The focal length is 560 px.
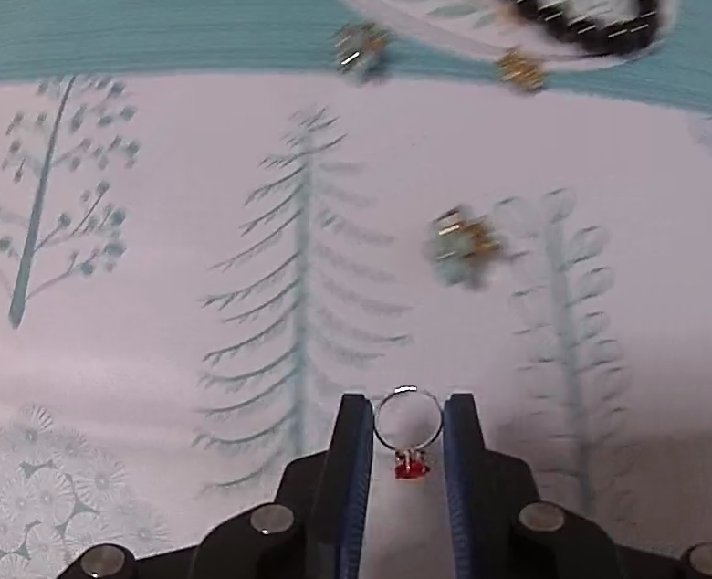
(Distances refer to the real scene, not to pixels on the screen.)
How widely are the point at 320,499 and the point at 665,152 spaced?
0.20 meters

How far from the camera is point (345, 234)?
0.18 m

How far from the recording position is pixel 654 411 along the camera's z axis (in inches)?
6.36

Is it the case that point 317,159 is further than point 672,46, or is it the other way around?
point 672,46

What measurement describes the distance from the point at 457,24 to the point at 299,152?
95 mm

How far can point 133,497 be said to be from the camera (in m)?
0.15

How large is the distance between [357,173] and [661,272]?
0.11 meters

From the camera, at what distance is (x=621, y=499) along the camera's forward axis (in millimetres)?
152

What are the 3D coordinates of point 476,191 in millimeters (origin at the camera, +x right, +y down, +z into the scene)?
(41, -34, 188)

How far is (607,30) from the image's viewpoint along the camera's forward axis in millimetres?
209

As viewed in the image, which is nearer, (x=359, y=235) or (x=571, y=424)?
(x=571, y=424)

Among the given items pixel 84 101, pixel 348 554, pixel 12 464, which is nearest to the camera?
pixel 348 554

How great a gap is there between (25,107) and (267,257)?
0.433 feet

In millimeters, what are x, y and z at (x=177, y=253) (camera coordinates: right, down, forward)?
(-59, -11, 177)

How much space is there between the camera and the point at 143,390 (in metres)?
0.16

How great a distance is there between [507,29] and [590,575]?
22.1cm

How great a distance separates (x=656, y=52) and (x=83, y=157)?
25.5 centimetres

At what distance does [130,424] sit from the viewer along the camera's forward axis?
0.16 metres

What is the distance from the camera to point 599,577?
0.06 metres

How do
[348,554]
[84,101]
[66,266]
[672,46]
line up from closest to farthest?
1. [348,554]
2. [66,266]
3. [84,101]
4. [672,46]

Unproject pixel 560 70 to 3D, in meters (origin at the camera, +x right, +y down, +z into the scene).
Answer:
(0.085, -0.092, 0.212)

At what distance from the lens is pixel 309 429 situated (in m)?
0.16

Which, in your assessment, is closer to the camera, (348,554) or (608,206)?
(348,554)
